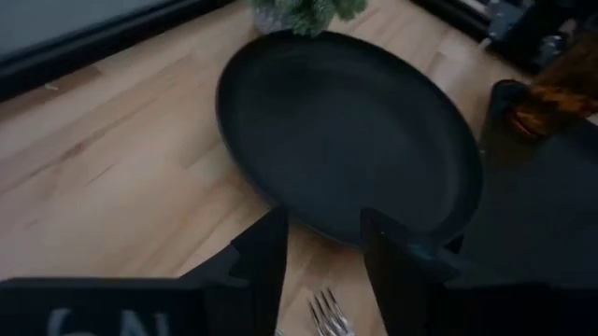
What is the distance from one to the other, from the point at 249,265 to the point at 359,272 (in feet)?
0.593

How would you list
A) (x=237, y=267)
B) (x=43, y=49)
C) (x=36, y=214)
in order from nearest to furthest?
(x=237, y=267) < (x=36, y=214) < (x=43, y=49)

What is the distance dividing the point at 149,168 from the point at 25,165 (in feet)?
0.245

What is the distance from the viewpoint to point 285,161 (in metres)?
0.255

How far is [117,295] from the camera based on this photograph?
0.111 ft

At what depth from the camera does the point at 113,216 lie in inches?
7.77

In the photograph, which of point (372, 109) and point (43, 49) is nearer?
point (43, 49)

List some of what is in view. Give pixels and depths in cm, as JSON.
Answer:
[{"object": "plate", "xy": [346, 140], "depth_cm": 29.0}]

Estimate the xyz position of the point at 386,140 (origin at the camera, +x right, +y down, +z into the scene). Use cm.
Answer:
(8.6, -3.1, 30.6)

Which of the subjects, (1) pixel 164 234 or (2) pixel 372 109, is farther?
(2) pixel 372 109

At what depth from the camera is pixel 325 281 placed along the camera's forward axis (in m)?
0.215

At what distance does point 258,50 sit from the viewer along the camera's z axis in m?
0.291

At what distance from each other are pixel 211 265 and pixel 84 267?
0.161 m

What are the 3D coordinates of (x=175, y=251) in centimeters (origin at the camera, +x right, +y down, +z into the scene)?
(-8.2, 5.3, 19.7)

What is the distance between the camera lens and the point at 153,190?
215 millimetres

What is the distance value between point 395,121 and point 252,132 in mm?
158

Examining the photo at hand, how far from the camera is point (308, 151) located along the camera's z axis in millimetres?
269

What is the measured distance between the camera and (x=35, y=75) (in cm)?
22.9
